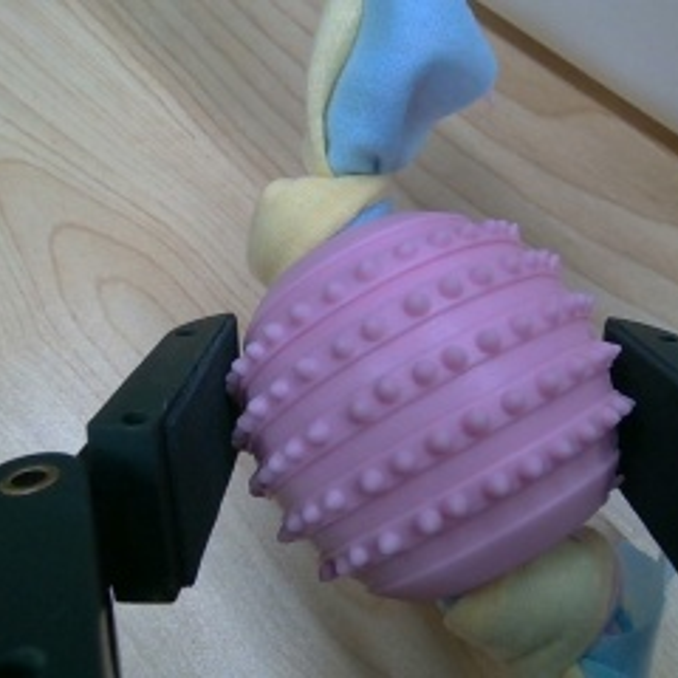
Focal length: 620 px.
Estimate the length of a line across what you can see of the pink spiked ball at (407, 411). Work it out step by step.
Actual size ≈ 5.2 cm
Endpoints: (254, 494), (588, 314)
Size in pixels = √((588 − 254)² + (494 − 314)²) = 379 px
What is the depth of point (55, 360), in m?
0.15
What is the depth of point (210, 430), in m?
0.09
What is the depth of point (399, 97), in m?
0.09
